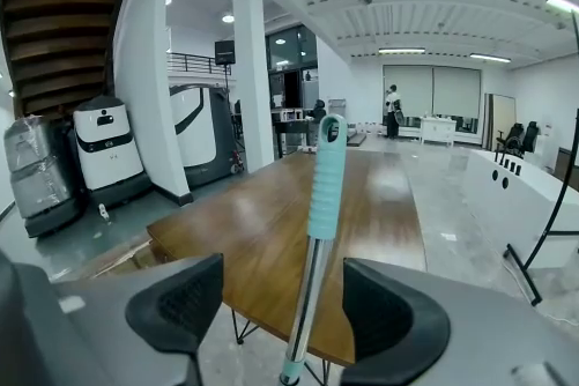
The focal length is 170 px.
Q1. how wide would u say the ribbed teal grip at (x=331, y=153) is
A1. 21 mm

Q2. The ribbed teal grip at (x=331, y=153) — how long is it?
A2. 95 mm

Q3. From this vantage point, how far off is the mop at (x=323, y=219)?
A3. 125 mm

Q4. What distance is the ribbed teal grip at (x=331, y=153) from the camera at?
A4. 124 mm

